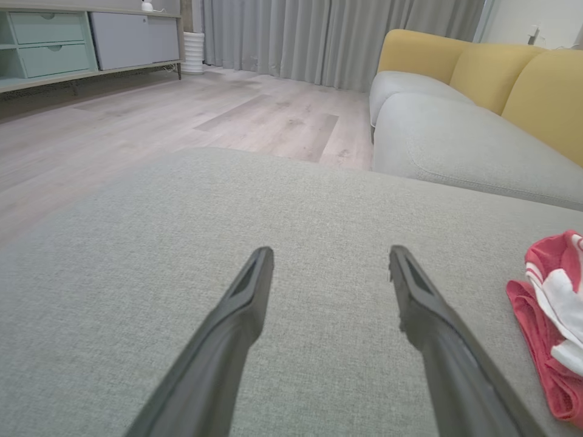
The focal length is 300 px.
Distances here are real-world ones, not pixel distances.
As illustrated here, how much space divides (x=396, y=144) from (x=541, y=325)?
29.23 inches

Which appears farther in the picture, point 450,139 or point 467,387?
point 450,139

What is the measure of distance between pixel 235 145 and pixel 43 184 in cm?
76.6

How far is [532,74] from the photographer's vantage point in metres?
1.207

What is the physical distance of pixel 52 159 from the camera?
1257mm

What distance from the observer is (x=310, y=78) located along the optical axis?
11.718ft

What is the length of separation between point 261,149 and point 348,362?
1438mm

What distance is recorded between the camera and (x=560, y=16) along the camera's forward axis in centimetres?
151.3

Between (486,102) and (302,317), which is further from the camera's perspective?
(486,102)

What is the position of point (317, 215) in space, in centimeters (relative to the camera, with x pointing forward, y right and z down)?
(33.4, 3.0, -0.3)

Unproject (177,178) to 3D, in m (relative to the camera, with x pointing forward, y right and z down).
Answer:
(0.412, -0.148, -0.052)

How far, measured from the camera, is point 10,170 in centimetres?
116.0

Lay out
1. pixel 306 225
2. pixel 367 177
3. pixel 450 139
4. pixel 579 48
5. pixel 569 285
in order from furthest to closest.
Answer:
pixel 579 48 > pixel 450 139 > pixel 367 177 > pixel 306 225 > pixel 569 285

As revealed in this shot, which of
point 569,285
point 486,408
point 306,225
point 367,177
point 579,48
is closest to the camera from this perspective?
point 486,408

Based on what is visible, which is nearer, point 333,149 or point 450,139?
point 450,139

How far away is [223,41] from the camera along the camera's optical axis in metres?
3.606

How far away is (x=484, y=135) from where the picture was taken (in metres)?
0.822

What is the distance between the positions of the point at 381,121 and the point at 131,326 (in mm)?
1344

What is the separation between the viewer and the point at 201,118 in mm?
1890

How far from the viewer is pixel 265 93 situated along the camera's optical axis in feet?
9.007

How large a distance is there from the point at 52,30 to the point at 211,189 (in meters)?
1.910

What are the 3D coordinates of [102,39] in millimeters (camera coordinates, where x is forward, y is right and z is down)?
(1923, -1125, -1074)

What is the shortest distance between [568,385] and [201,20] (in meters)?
4.283
